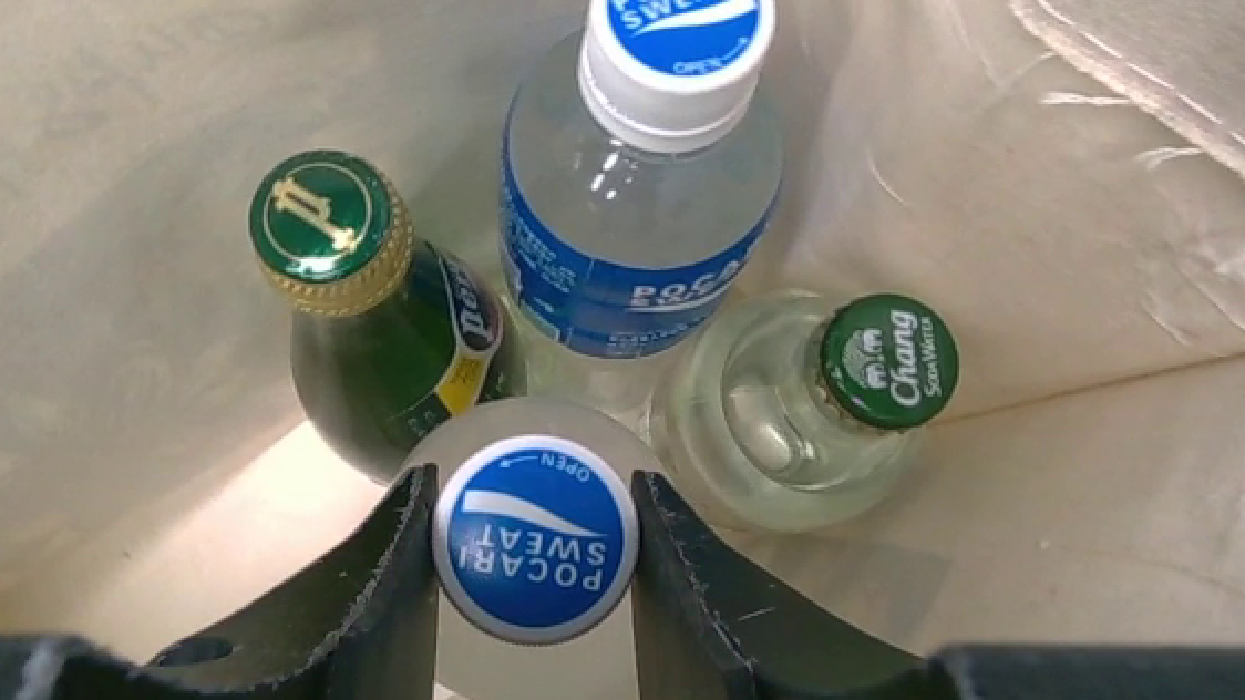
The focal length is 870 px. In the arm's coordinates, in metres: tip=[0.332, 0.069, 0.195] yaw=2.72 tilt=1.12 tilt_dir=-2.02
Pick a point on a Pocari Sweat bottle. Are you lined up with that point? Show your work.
Pocari Sweat bottle: pixel (532, 548)
Going straight down, the gripper lands at: (539, 488)
Error right in the picture ≈ -0.002 m
Error up in the picture ≈ -0.012 m
Picture right, in the arm's axes = (cos(yaw), sin(yaw)) = (cos(2.72), sin(2.72)) = (-0.912, 0.409)
Picture up, in the arm's axes = (-sin(yaw), cos(yaw)) = (-0.409, -0.912)
Move = error right × picture right + error up × picture up = -0.002 × (-0.912, 0.409) + (-0.012) × (-0.409, -0.912) = (0.007, 0.010) m
Goal = tip + move = (0.332, 0.069) + (0.007, 0.010) = (0.339, 0.079) m
Length of the move = √(0.007² + 0.010²) = 0.012 m
Lined up (within 0.02 m)? 0.012 < 0.02, so yes
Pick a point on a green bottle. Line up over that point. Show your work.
Green bottle: pixel (333, 242)
Going straight down, the gripper lands at: (539, 488)
Error right in the picture ≈ -0.035 m
Error up in the picture ≈ 0.040 m
Picture right, in the arm's axes = (cos(yaw), sin(yaw)) = (cos(2.72), sin(2.72)) = (-0.912, 0.409)
Picture up, in the arm's axes = (-sin(yaw), cos(yaw)) = (-0.409, -0.912)
Move = error right × picture right + error up × picture up = -0.035 × (-0.912, 0.409) + 0.040 × (-0.409, -0.912) = (0.016, -0.051) m
Goal = tip + move = (0.332, 0.069) + (0.016, -0.051) = (0.348, 0.018) m
Length of the move = √(0.016² + (-0.051)²) = 0.053 m
Lined up to begin with (within 0.02 m)? 0.053 ≥ 0.02, so no
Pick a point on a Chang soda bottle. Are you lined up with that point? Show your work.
Chang soda bottle: pixel (889, 364)
Going straight down, the gripper lands at: (539, 488)
Error right in the picture ≈ 0.068 m
Error up in the picture ≈ 0.025 m
Picture right, in the arm's axes = (cos(yaw), sin(yaw)) = (cos(2.72), sin(2.72)) = (-0.912, 0.409)
Picture up, in the arm's axes = (-sin(yaw), cos(yaw)) = (-0.409, -0.912)
Move = error right × picture right + error up × picture up = 0.068 × (-0.912, 0.409) + 0.025 × (-0.409, -0.912) = (-0.072, 0.005) m
Goal = tip + move = (0.332, 0.069) + (-0.072, 0.005) = (0.260, 0.074) m
Length of the move = √((-0.072)² + 0.005²) = 0.072 m
Lined up (within 0.02 m)? 0.072 ≥ 0.02, so no
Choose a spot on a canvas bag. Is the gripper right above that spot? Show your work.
Canvas bag: pixel (96, 54)
Going straight down, the gripper lands at: (539, 488)
Error right in the picture ≈ -0.078 m
Error up in the picture ≈ 0.073 m
Picture right, in the arm's axes = (cos(yaw), sin(yaw)) = (cos(2.72), sin(2.72)) = (-0.912, 0.409)
Picture up, in the arm's axes = (-sin(yaw), cos(yaw)) = (-0.409, -0.912)
Move = error right × picture right + error up × picture up = -0.078 × (-0.912, 0.409) + 0.073 × (-0.409, -0.912) = (0.041, -0.098) m
Goal = tip + move = (0.332, 0.069) + (0.041, -0.098) = (0.373, -0.029) m
Length of the move = √(0.041² + (-0.098)²) = 0.106 m
Lined up (within 0.02 m)? 0.106 ≥ 0.02, so no
